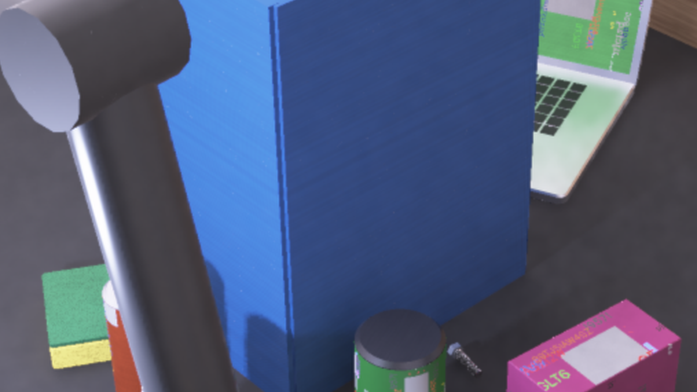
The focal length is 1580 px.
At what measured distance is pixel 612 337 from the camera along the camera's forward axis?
1.325 m

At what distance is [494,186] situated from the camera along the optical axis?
141.2 centimetres

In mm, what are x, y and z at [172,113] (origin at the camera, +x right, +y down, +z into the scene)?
(-145, -68, 1306)

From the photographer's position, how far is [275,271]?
1280 millimetres

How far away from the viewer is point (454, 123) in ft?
4.370

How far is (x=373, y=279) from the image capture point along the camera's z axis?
1.351m

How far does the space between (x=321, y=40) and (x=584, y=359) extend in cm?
35.4

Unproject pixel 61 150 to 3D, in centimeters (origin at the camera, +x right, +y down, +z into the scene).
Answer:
(-30.9, -4.9, 169.9)

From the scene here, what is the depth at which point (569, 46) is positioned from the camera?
1.785 m

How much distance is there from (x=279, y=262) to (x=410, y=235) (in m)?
0.143

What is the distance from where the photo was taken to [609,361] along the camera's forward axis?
1.301 m

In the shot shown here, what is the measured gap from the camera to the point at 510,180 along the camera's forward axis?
1426 millimetres

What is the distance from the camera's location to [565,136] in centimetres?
168.0

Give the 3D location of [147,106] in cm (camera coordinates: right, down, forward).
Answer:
(-9.7, -4.3, 76.1)
